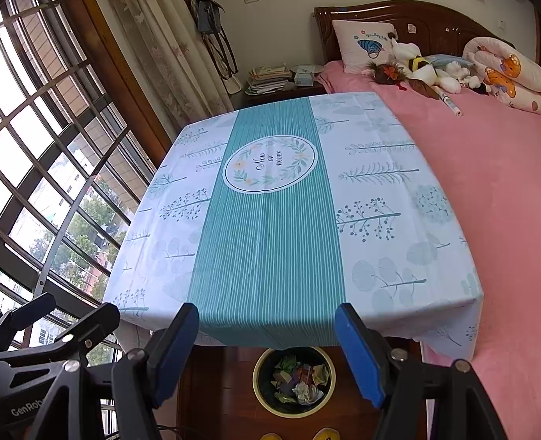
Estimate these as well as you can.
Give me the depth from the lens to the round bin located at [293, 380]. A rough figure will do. 0.66 metres
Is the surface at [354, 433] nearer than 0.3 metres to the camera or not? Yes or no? No
